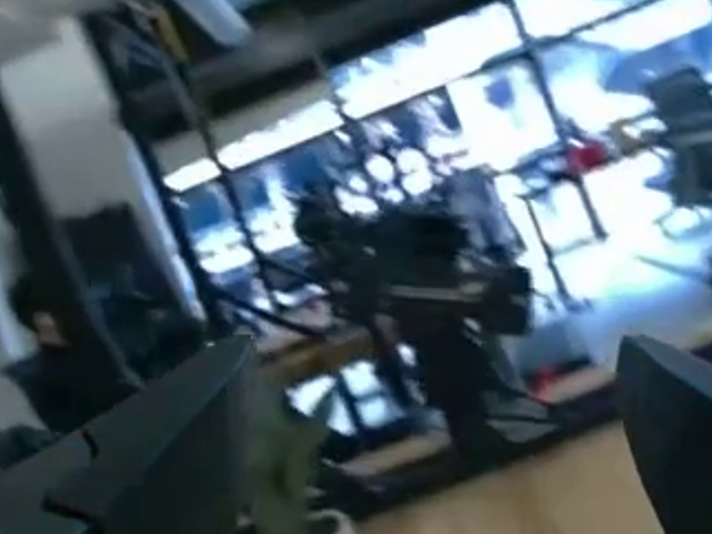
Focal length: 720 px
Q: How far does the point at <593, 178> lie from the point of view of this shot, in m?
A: 3.99 m
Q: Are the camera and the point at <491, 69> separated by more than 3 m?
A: yes
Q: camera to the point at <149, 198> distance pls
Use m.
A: 4.17 m
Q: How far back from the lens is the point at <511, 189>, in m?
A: 4.11 m
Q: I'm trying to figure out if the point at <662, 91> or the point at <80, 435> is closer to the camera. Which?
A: the point at <80, 435>
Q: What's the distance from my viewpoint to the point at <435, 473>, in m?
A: 0.81 m
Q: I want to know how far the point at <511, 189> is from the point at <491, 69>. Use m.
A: 0.70 m
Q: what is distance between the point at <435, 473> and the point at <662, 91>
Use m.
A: 3.41 m
